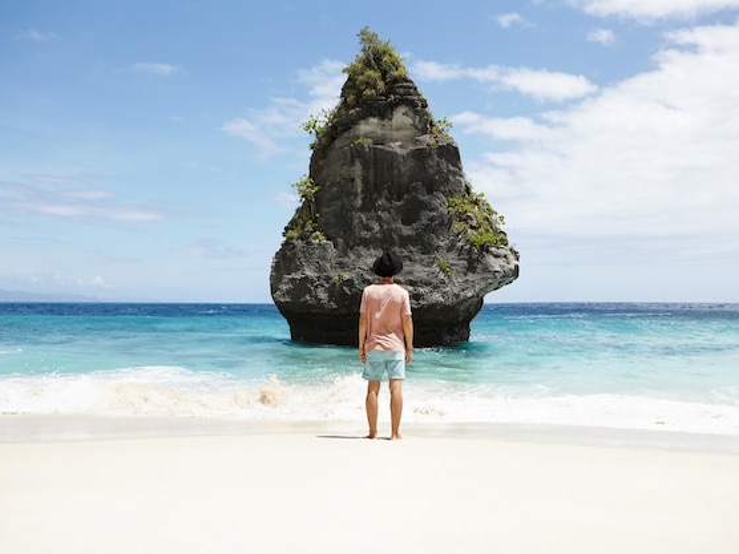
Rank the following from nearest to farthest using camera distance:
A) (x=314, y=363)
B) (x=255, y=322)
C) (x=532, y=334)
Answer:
(x=314, y=363) < (x=532, y=334) < (x=255, y=322)

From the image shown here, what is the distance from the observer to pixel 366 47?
19.5 metres

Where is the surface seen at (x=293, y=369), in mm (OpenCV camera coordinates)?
(-1668, 2034, 13579)

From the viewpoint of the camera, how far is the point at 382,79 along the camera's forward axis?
19.2 m

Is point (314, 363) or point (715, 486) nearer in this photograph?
point (715, 486)

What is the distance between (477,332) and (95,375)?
19.3m

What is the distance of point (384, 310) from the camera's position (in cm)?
644

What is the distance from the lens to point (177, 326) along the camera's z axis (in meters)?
32.7

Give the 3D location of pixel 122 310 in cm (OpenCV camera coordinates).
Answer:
(-3025, 407, 7667)

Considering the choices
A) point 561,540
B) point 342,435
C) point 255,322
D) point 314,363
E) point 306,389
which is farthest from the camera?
point 255,322

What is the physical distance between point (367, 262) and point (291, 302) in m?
2.68

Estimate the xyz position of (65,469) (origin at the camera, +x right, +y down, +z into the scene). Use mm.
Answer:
(-2235, 1419, 4608)

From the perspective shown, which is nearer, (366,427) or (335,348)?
(366,427)

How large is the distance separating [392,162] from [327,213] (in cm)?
256

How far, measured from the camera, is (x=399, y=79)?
62.3 feet

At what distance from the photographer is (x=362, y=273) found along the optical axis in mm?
18603

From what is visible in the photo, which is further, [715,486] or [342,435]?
[342,435]

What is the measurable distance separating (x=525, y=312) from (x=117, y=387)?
64444 mm

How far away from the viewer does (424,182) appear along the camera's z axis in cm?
1881

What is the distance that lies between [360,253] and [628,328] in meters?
18.0

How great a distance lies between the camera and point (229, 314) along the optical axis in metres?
61.8

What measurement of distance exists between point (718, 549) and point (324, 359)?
13.0 metres

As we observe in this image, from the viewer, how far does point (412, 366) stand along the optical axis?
14130mm
